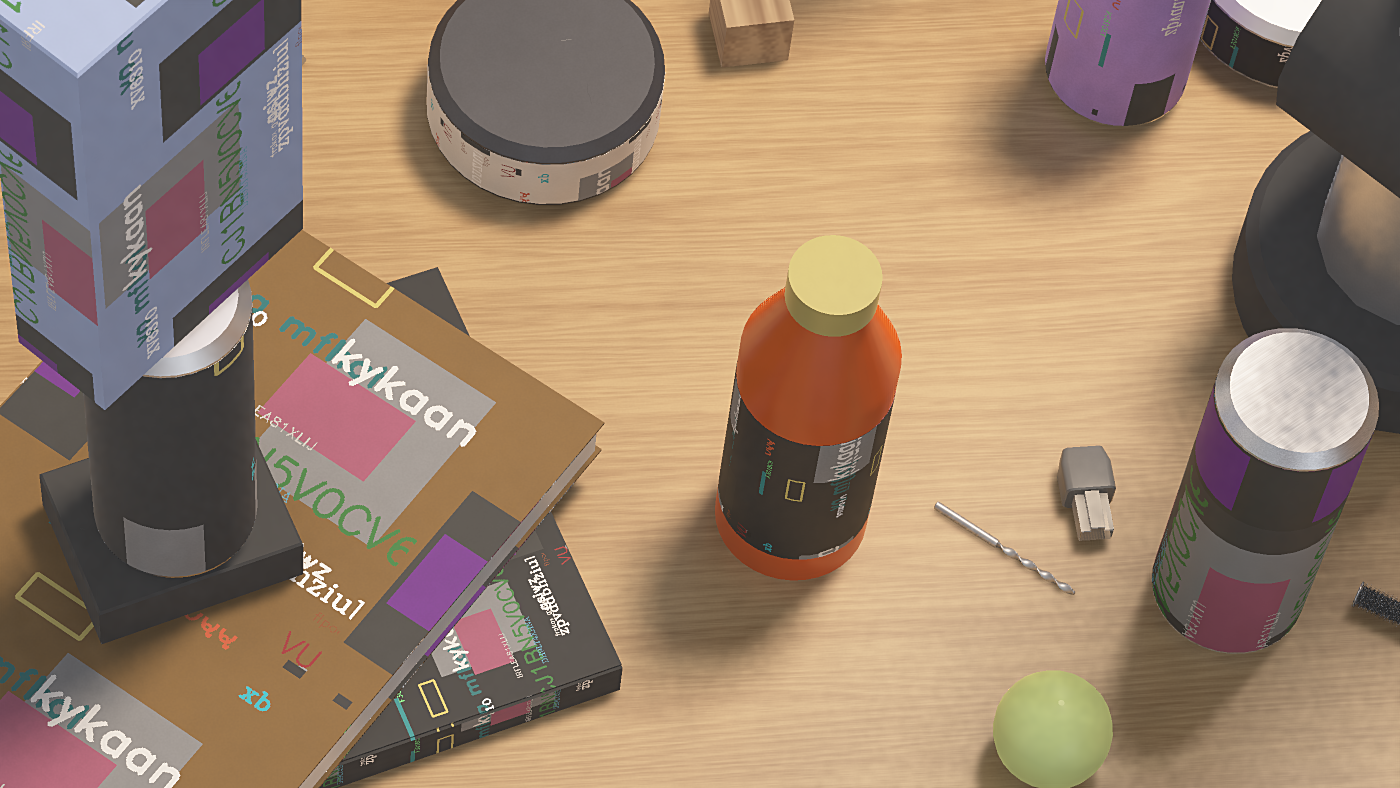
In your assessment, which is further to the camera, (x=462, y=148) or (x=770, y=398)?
(x=462, y=148)

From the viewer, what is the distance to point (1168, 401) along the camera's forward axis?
1556 millimetres

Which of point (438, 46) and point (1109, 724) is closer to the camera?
point (1109, 724)

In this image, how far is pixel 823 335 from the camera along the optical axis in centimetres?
139.3

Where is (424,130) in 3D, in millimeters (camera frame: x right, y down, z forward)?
(-100, -96, 1593)

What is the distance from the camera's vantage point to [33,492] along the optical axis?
4.799ft

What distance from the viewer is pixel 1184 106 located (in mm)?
1623

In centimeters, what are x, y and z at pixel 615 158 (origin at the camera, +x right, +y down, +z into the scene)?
(-3.0, -8.4, 156.4)

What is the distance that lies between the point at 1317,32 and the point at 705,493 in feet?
0.867

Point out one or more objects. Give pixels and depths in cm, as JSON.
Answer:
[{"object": "can", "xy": [181, 451], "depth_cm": 135.3}, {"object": "plug", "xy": [1088, 490], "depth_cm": 152.1}]

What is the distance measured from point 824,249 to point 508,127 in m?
0.198

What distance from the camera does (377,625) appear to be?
144.6cm

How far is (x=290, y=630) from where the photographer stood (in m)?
1.443

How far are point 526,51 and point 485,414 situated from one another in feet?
0.501

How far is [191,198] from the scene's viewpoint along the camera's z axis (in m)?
1.259

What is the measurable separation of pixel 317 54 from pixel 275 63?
0.359 m

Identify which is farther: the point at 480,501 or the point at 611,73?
the point at 611,73

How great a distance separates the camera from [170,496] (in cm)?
137.5
